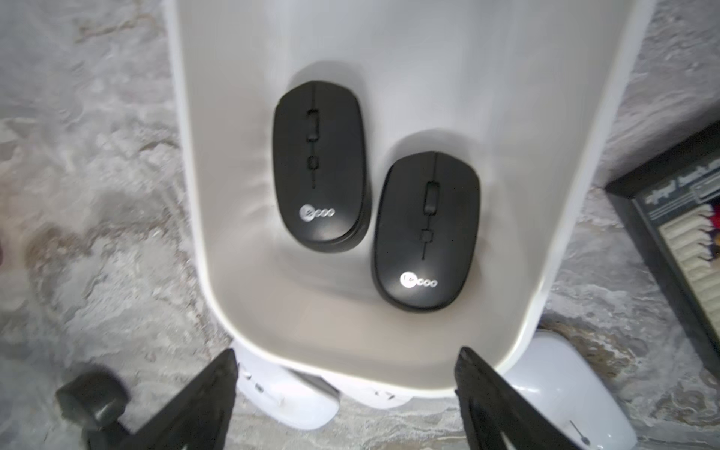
If the white bin at (x=491, y=81) were shoved to the right across the picture, would it head toward the middle or the edge?
=> the edge
Between saying the white bin at (x=491, y=81) is on the photo's right and saying it is on the photo's left, which is accurate, the first or the second?
=> the first
